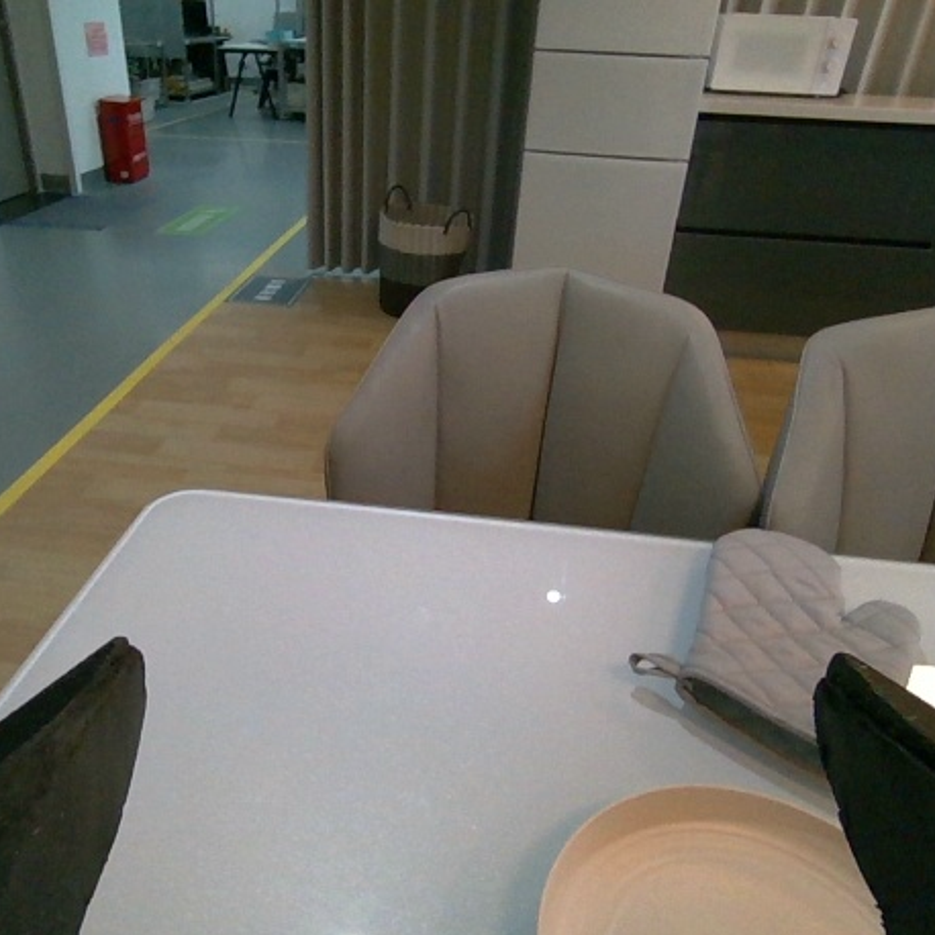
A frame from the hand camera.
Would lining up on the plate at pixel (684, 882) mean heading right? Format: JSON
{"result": true}
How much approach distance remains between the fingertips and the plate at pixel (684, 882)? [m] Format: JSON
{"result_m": 0.207}
